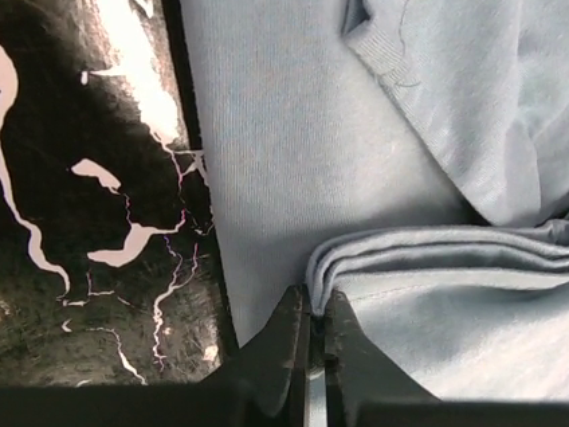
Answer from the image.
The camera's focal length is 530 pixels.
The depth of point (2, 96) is 10.7cm.
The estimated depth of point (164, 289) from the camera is 14.4cm.
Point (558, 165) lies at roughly 18.6cm from the camera.
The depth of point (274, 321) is 11.4cm.
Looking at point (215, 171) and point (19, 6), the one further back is point (215, 171).
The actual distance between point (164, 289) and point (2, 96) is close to 6.1cm.
